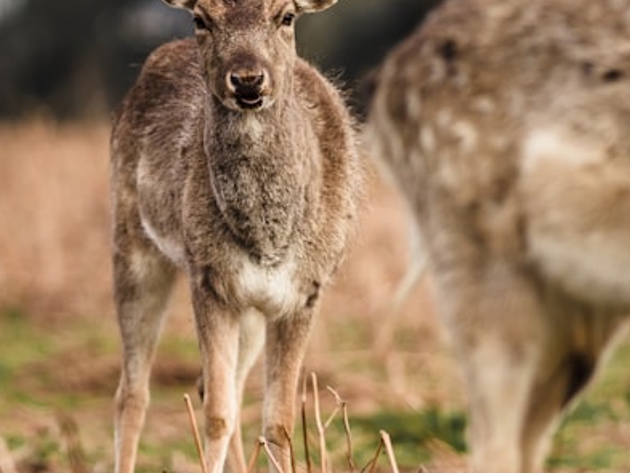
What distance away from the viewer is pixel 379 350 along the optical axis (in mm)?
21069

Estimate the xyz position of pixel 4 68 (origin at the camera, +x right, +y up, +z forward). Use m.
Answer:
(-6.25, 3.38, 68.40)

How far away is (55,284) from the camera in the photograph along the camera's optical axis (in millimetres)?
24787

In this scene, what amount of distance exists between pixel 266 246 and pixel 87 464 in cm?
356

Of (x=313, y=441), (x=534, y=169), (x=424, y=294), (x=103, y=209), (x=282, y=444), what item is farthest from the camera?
(x=103, y=209)

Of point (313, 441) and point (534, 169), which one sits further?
point (313, 441)

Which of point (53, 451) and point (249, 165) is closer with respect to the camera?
point (249, 165)

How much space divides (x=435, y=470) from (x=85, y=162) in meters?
17.8

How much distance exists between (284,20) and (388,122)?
8.22ft

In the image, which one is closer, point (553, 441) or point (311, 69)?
point (311, 69)

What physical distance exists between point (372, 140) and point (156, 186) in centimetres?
314

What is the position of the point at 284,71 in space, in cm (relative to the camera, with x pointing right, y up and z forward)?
(-11, 58, 1207)

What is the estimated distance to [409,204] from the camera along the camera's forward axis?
9726 millimetres

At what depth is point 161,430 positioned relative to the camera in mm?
17742

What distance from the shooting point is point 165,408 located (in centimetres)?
1912

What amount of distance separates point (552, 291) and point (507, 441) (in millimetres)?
429

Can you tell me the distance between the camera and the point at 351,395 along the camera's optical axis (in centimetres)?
1918

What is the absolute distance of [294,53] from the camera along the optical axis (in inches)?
491

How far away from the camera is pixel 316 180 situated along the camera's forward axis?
40.8ft

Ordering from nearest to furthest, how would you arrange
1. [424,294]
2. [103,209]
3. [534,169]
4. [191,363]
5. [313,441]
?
1. [534,169]
2. [313,441]
3. [191,363]
4. [424,294]
5. [103,209]

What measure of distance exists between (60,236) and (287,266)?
15331 millimetres

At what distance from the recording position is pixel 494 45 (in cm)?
915

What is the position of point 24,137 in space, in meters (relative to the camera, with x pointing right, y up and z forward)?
(-3.40, 1.16, 39.87)
